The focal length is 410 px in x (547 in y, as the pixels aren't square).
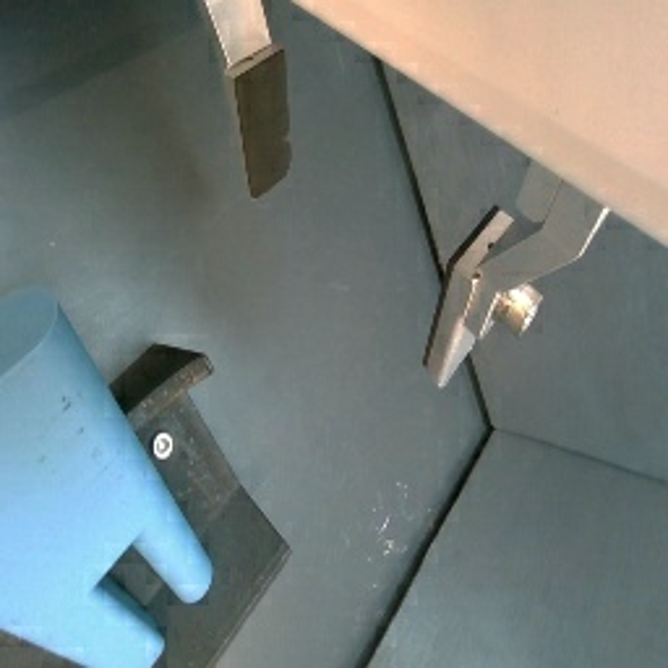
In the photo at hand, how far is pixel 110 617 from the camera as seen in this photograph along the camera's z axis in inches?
6.00

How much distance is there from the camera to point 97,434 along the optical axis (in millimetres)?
115

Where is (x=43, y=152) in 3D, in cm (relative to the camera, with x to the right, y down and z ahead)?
(-12.7, -6.1, 18.1)

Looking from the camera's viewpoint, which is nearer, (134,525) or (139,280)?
(134,525)

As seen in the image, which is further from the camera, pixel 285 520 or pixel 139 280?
pixel 285 520

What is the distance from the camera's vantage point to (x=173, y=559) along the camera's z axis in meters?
0.173

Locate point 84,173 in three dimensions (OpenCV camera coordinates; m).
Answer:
(-0.114, -0.057, 0.191)

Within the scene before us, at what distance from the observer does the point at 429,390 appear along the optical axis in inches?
13.28

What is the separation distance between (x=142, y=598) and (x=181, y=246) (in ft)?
0.447

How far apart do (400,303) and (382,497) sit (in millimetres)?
111

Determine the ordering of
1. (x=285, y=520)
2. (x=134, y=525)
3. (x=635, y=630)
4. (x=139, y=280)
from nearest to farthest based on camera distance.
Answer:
1. (x=134, y=525)
2. (x=139, y=280)
3. (x=285, y=520)
4. (x=635, y=630)

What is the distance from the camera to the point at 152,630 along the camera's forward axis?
18.6 centimetres

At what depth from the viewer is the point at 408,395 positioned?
12.69 inches

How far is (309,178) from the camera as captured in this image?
0.867 ft

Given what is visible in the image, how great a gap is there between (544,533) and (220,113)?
1.139ft

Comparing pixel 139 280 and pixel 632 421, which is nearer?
pixel 139 280

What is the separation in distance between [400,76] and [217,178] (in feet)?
0.490

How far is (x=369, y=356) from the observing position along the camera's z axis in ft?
0.975

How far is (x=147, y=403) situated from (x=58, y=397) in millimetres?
50

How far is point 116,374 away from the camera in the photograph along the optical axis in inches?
7.87

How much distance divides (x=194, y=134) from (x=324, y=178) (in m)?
0.087

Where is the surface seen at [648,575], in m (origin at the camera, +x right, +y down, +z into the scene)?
(0.267, 0.150, 0.335)

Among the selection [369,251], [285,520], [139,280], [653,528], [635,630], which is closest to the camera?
[139,280]
